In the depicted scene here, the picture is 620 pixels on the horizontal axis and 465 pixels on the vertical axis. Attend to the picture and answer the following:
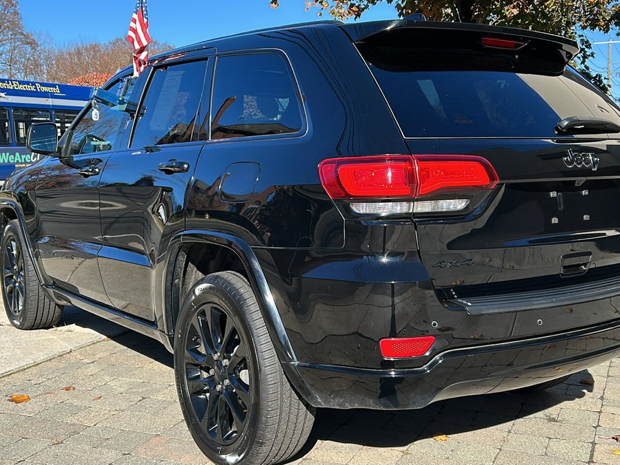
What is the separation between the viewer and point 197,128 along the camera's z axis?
380cm

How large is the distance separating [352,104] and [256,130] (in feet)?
1.97

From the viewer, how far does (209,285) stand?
338 centimetres

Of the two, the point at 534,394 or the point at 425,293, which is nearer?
the point at 425,293

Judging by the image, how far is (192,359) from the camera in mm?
3600

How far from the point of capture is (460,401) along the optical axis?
13.7ft

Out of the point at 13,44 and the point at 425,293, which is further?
the point at 13,44

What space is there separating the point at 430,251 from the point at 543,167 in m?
0.63

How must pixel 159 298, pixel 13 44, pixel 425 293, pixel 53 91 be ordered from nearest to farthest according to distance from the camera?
pixel 425 293, pixel 159 298, pixel 53 91, pixel 13 44

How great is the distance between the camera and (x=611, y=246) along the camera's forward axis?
325 centimetres

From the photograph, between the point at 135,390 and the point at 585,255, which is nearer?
the point at 585,255

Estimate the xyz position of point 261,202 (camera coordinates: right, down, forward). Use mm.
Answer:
(-198, -123, 3104)

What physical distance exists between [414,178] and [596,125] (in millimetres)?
1057

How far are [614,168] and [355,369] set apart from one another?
1449mm

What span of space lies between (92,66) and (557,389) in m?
72.7

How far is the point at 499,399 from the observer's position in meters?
4.21

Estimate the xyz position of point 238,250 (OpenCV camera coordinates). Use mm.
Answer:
(-301, 74, 3192)

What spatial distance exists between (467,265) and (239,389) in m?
1.15

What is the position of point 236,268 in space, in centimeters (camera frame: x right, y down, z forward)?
(-34, 17, 355)

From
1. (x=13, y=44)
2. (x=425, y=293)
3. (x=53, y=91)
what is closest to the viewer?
(x=425, y=293)

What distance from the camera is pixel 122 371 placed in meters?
4.88

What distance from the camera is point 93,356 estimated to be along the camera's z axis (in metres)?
5.26

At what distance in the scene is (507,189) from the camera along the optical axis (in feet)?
9.52
